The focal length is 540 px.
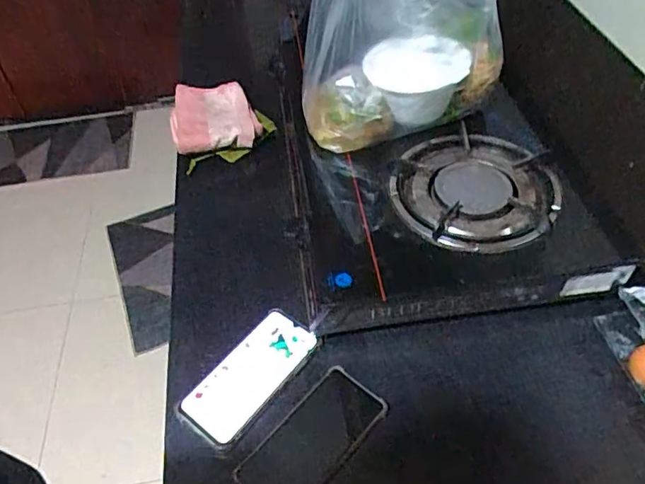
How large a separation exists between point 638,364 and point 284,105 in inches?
26.45

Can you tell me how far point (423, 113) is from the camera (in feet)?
2.311

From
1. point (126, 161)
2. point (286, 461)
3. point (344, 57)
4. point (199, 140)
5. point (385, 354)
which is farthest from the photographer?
point (126, 161)

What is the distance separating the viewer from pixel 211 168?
2.890 ft

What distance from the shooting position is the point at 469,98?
0.719m

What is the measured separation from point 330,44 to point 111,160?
1.807m

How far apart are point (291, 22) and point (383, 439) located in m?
1.611

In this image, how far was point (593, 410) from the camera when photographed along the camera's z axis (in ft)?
1.913

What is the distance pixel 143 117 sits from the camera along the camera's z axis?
2258 millimetres

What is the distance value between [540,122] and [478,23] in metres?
0.199

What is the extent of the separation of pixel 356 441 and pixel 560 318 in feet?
0.924

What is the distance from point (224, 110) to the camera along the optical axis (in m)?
0.906

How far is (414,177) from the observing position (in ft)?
2.247

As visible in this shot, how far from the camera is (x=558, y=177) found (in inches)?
26.10

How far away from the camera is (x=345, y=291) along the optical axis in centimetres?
59.1

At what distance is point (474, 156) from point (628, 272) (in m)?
0.229

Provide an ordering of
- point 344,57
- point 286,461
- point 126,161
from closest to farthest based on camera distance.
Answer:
1. point 286,461
2. point 344,57
3. point 126,161

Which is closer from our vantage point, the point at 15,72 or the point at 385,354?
the point at 385,354

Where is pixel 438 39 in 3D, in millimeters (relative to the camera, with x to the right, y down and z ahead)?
(155, -271, 716)

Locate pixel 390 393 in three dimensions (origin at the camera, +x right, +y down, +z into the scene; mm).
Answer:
(77, 172, 607)

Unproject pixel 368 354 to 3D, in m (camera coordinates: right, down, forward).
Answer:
(0.054, 0.131, 0.623)

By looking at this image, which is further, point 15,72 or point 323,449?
point 15,72

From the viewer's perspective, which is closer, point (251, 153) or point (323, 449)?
point (323, 449)
